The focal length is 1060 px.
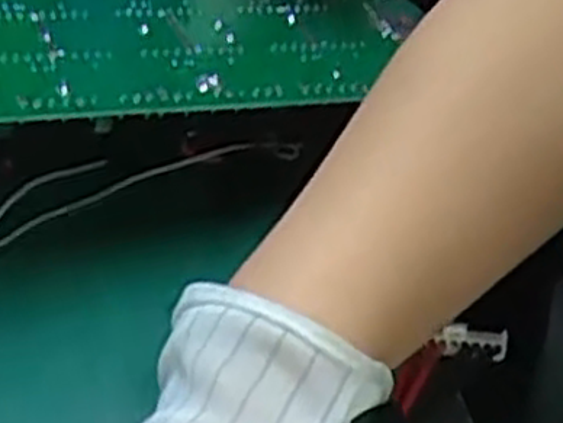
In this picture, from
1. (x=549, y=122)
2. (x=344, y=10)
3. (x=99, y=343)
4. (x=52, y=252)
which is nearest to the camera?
(x=549, y=122)

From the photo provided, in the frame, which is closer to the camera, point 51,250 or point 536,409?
point 51,250

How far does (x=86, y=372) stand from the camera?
1.297 feet

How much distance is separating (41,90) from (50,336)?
9.6cm

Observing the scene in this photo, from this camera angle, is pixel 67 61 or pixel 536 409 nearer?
pixel 67 61

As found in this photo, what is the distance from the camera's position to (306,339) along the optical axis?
27.3 cm

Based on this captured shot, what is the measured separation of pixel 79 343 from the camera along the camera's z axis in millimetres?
399

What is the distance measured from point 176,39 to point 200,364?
0.225 meters

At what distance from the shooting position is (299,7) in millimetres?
517

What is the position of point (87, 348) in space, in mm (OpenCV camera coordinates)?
(-73, 52, 398)

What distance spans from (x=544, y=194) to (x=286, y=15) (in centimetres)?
20.4

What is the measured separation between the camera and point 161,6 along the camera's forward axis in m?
0.498

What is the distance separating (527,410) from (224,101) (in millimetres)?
255

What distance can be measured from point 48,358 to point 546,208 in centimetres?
18.6

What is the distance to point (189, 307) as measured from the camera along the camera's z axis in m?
0.295

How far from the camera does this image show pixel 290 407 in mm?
268

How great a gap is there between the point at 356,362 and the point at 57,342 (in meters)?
0.163

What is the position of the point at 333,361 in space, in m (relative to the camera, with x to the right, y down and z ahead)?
(0.013, 0.038, 0.272)

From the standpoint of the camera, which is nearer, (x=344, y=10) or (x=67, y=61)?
(x=67, y=61)

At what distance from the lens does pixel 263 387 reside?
26.9 centimetres

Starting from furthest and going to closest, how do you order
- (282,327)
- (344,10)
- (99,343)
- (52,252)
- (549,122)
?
(344,10) > (52,252) > (99,343) > (549,122) > (282,327)

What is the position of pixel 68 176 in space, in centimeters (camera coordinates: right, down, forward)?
(-9.2, -1.5, 45.3)

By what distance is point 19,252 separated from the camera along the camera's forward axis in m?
0.433
